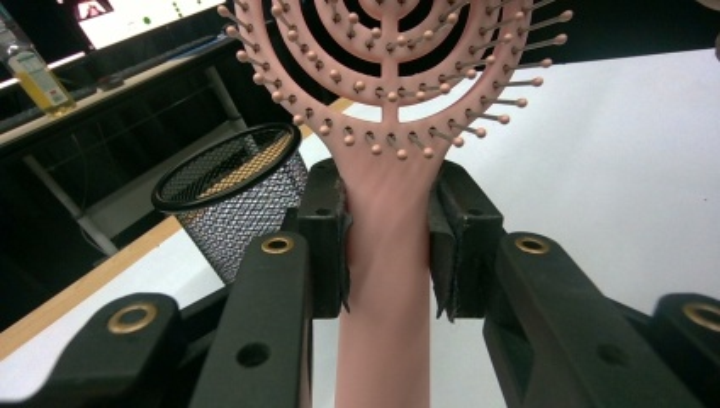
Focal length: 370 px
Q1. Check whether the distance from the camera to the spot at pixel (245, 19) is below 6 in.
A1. yes

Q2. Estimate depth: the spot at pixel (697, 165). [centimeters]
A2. 23.2 cm

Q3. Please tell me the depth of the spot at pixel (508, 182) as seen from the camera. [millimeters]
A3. 277 mm

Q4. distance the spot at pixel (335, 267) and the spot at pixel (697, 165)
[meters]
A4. 0.269 m

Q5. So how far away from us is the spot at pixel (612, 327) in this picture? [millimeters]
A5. 54 mm

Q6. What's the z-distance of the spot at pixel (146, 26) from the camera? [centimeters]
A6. 141.5 cm

